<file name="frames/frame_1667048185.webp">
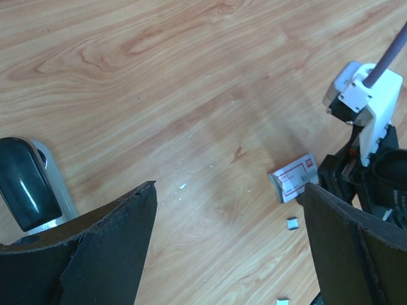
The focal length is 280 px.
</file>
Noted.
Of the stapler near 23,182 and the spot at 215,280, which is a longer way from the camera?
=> the spot at 215,280
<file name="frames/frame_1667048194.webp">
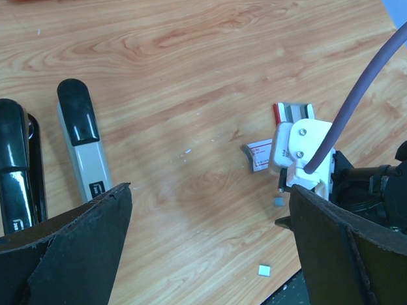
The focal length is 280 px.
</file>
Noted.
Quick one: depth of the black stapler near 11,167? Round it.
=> 24 centimetres
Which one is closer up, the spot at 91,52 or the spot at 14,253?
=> the spot at 14,253
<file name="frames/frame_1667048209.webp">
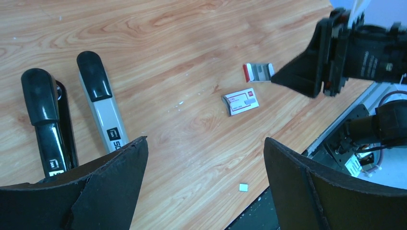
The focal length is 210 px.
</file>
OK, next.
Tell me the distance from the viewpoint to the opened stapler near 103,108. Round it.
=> 26 centimetres
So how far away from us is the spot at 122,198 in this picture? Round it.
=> 10 centimetres
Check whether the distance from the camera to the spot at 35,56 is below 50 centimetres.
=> yep
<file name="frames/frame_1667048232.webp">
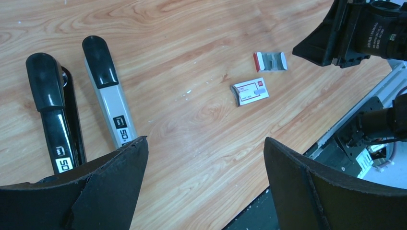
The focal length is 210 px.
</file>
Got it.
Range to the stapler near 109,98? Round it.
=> 25 centimetres
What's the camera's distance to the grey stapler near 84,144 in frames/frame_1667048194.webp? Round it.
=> 27 centimetres
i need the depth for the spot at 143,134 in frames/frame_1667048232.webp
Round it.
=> 30 centimetres
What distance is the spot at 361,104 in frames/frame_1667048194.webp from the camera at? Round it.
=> 50 centimetres
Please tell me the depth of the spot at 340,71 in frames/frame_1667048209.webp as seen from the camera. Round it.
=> 25 centimetres
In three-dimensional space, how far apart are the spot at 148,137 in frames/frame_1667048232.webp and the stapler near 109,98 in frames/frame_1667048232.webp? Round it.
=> 8 centimetres
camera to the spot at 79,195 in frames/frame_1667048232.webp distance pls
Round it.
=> 7 centimetres
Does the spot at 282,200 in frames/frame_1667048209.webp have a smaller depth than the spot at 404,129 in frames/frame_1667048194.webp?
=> yep
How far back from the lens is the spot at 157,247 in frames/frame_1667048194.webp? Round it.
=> 32 centimetres
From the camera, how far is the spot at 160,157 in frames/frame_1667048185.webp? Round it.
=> 29 centimetres
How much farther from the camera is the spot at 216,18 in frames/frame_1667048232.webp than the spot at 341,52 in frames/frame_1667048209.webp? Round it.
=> 16 centimetres
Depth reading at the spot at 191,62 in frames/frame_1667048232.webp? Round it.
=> 35 centimetres
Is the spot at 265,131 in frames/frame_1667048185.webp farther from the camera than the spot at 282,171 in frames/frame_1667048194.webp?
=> yep
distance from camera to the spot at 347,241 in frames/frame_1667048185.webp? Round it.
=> 9 centimetres
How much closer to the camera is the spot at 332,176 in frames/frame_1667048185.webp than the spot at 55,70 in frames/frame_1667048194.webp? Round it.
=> 10 centimetres
